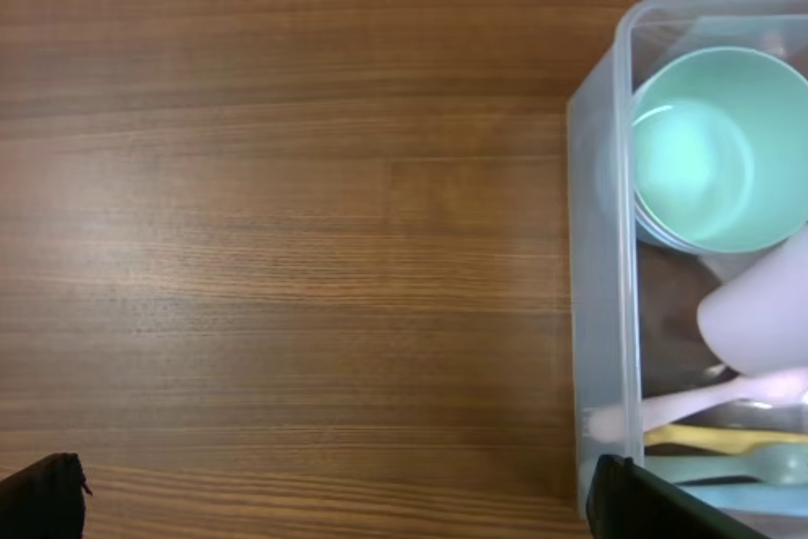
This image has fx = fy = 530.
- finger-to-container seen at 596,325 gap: 26.5 centimetres
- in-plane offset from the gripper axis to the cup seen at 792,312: 23.5 centimetres right, 5.6 centimetres down
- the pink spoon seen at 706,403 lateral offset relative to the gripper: 24.2 centimetres right
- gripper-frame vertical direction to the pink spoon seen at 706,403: down
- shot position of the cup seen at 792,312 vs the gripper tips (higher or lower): higher
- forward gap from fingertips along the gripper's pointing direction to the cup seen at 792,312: 16.9 centimetres
